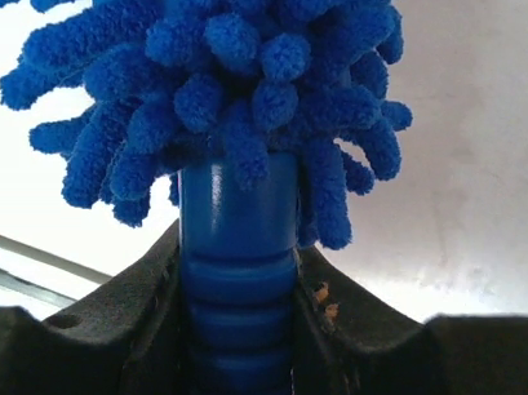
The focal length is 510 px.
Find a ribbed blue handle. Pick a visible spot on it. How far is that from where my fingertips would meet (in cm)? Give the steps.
Where the fingertips would meet: pixel (239, 233), depth ≈ 14.9 cm
Ribbed blue handle: pixel (239, 270), depth ≈ 9.6 cm
Forward = object depth − fingertip depth = 9.6 − 14.9 = -5.3 cm
Right of the fingertips ≈ 0.0 cm
Down from the fingertips ≈ 0.1 cm
Total distance = √(forward² + right² + down²) = √((-5.3)² + 0.0² + 0.1²) = 5.3 cm
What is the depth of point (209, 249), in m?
0.096
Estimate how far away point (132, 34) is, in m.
0.085
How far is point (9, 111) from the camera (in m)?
0.223
